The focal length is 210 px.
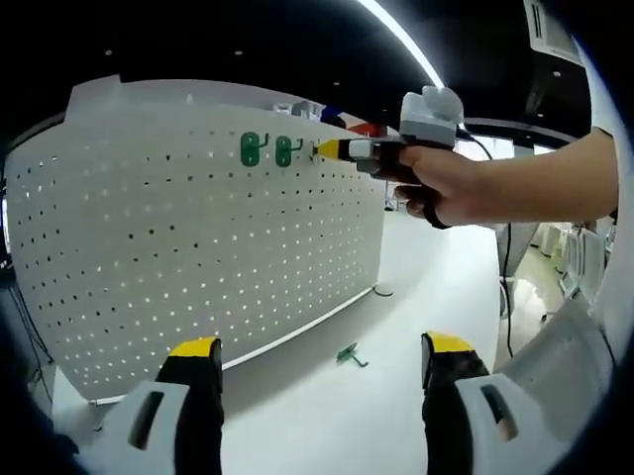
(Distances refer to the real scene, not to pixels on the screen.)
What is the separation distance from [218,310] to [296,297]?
139 mm

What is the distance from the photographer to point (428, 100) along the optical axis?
0.537ft

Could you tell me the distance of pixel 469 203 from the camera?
0.517ft

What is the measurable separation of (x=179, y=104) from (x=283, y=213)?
0.678 ft

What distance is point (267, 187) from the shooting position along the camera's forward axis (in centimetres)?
26.7

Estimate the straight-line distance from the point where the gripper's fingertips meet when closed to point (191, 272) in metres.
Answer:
0.18

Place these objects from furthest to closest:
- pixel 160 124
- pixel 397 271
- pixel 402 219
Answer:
pixel 402 219
pixel 397 271
pixel 160 124

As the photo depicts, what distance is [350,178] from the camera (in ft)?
1.25

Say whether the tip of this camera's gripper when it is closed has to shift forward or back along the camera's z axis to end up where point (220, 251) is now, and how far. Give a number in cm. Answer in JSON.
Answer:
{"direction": "forward", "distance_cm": 11.5}

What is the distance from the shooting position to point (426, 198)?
0.744ft

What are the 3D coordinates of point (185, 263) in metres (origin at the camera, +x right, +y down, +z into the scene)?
(-0.157, 0.026, 0.208)

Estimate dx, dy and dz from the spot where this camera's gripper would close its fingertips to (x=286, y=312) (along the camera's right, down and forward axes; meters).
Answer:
(-0.053, 0.069, 0.216)

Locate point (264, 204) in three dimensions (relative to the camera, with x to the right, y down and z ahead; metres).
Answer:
(-0.073, -0.050, 0.270)

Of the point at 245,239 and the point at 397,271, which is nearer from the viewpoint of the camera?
the point at 245,239

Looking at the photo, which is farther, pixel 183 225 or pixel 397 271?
pixel 397 271

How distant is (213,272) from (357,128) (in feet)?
15.35

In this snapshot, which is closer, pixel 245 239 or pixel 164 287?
pixel 164 287

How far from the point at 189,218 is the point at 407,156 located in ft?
0.81

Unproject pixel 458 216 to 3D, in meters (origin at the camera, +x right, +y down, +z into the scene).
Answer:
(0.138, -0.026, 0.176)

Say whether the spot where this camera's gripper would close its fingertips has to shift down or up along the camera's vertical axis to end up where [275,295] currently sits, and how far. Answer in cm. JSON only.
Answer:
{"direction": "down", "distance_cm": 3.3}

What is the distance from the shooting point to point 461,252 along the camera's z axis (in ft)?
2.67

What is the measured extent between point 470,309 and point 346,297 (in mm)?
323

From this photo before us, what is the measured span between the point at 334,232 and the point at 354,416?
30.5cm

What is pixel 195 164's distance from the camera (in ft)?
0.63

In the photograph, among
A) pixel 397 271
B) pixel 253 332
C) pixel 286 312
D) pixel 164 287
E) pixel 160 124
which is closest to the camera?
pixel 160 124

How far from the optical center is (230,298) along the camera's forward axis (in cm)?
26.0

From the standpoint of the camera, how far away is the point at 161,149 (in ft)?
0.52
